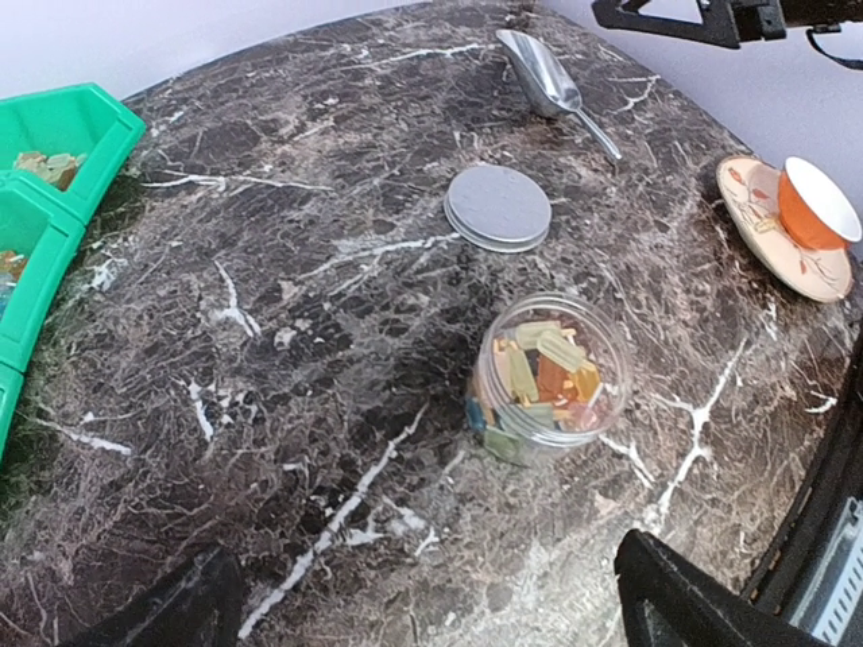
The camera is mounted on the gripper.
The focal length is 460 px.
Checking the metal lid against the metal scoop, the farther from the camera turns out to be the metal scoop.
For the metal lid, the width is 8 cm.
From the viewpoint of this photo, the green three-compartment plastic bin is 31 cm away.
